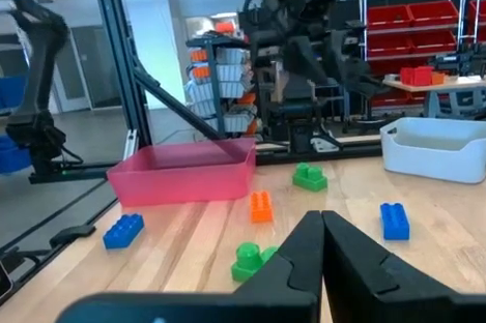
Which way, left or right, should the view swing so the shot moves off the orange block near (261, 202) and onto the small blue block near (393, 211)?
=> Right
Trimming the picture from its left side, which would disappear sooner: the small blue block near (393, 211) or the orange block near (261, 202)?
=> The orange block
